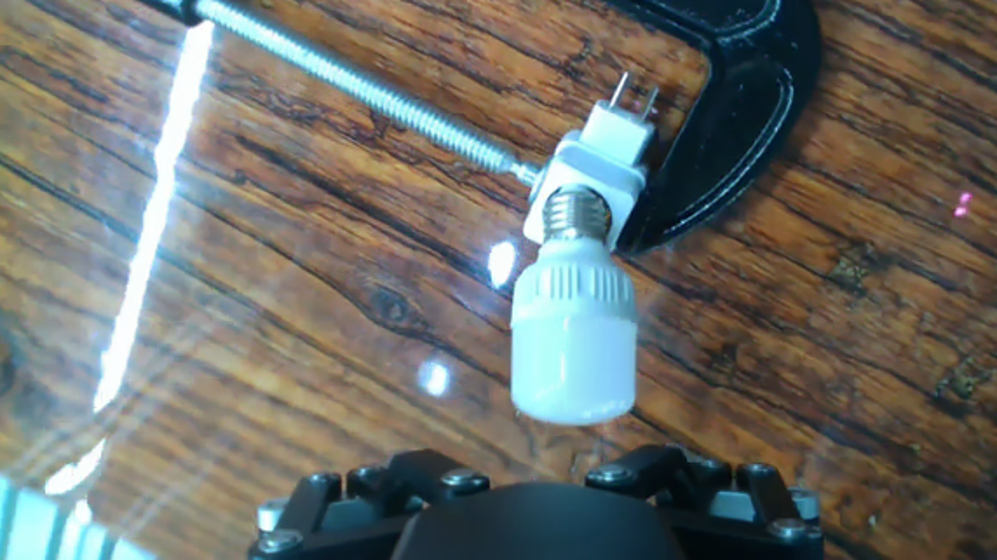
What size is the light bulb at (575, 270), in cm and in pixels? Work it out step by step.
Physical size ≈ 9.3 cm
Edges: (572, 424), (578, 187)
Apparent size = sqrt((578 - 572)^2 + (424 - 187)^2) = 237 px
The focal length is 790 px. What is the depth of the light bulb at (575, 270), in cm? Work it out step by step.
Depth = focal length * physical size / apparent size = 790 * 9.3 / 237 = 31.0 cm
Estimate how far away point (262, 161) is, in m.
0.408
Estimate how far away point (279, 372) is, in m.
0.464
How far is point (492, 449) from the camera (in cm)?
45.1
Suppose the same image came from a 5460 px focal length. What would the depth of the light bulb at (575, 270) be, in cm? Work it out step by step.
Depth = focal length * physical size / apparent size = 5460 * 9.3 / 237 = 214.3 cm
